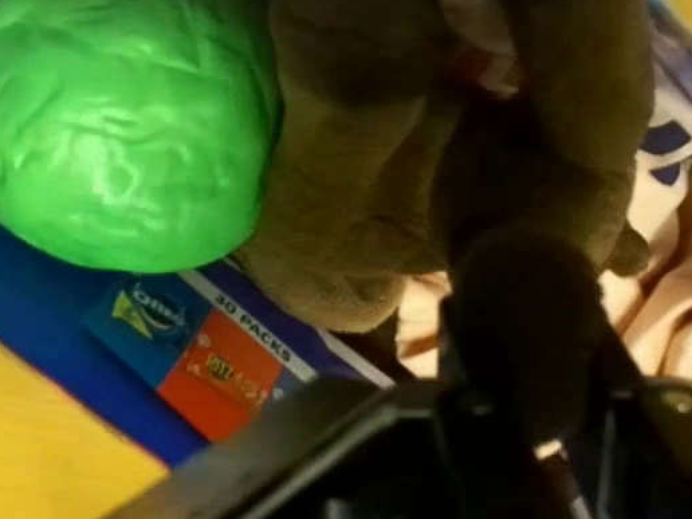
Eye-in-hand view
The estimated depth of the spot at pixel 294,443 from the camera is 121 millimeters.
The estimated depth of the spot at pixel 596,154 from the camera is 181 millimeters.
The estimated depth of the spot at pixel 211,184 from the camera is 222 millimeters.
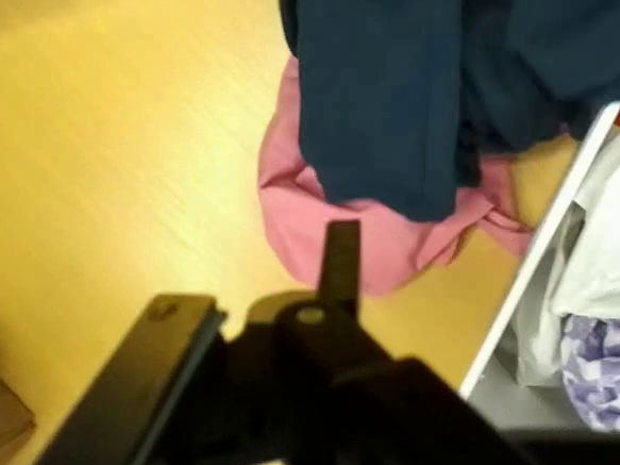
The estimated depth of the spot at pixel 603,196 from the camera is 345 millimeters.
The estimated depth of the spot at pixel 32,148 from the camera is 627 millimeters.
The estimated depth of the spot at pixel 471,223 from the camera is 514 millimeters.
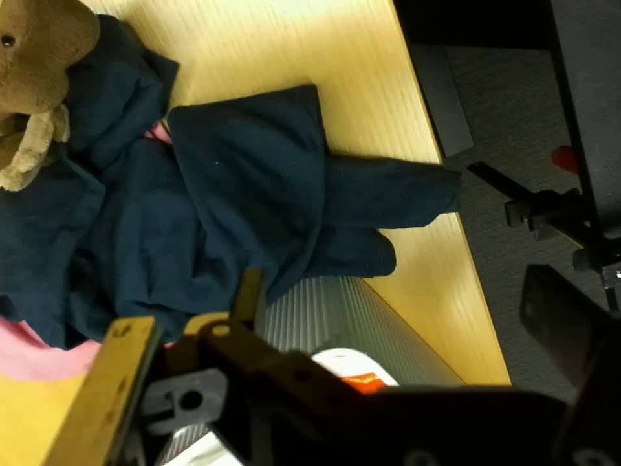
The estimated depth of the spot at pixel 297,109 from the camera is 345 millimeters.
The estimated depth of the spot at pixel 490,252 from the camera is 1257 millimeters.
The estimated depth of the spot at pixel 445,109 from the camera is 1002 millimeters.
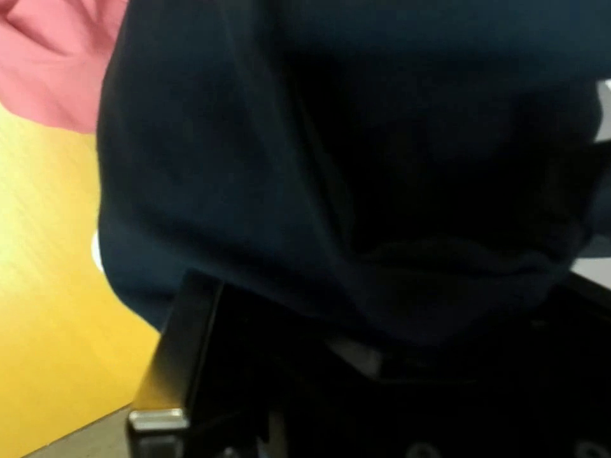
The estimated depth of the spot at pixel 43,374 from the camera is 504 millimeters.
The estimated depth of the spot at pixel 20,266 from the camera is 456 millimeters.
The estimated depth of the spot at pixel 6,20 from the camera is 333 millimeters.
